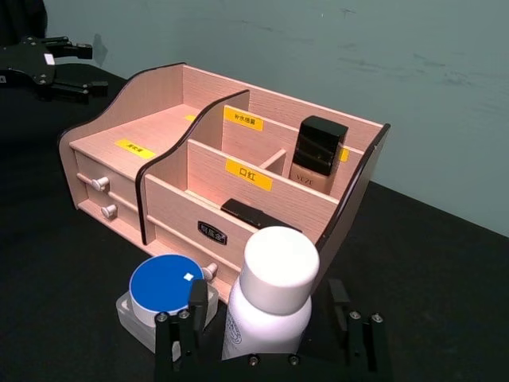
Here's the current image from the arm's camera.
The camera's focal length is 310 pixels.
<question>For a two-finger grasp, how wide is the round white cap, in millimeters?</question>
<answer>30</answer>
